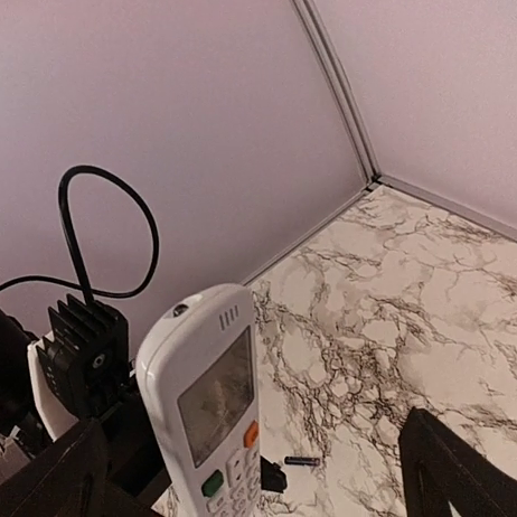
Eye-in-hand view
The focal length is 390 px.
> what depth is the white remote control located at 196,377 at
About 10.1 cm from the camera.
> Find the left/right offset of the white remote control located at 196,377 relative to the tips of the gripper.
1.6 cm to the left.
